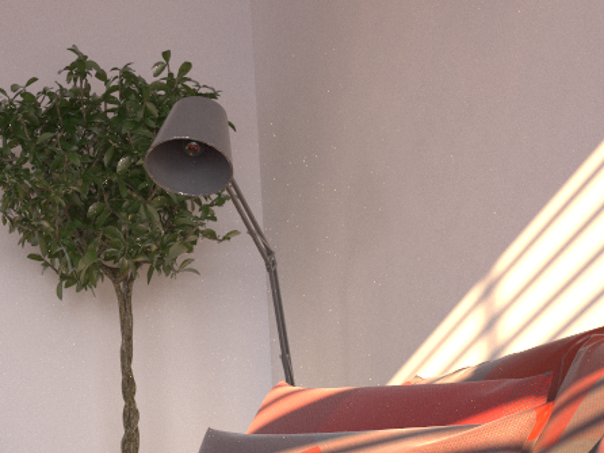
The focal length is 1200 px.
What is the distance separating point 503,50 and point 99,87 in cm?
178

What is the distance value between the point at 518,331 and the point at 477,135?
0.44 m

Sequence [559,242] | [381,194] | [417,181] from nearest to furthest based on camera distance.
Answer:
[559,242], [417,181], [381,194]

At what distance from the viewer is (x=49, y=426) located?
146 inches

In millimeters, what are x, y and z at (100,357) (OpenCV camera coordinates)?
(-646, 423, 3812)

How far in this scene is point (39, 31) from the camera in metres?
3.93

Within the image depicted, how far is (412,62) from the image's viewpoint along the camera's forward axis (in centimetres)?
297

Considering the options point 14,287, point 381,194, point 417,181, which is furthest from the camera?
point 14,287

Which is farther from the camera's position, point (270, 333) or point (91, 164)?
point (270, 333)

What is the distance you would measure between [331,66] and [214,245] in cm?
83

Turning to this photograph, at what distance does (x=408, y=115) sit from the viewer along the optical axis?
299 cm

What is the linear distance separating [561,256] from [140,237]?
1322mm

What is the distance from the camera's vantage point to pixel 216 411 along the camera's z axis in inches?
154

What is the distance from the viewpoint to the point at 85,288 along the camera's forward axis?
3.62m

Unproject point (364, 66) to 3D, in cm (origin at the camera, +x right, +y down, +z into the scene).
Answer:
(16, -42, 324)

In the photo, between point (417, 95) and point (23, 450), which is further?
point (23, 450)

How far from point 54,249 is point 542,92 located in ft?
4.93

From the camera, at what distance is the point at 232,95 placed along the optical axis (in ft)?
13.5

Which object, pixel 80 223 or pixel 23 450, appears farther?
pixel 23 450

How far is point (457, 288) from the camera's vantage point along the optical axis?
275cm

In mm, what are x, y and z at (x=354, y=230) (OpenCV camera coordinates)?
(139, 12, 3315)

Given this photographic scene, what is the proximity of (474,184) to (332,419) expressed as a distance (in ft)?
2.82

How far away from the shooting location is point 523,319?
2.48 m
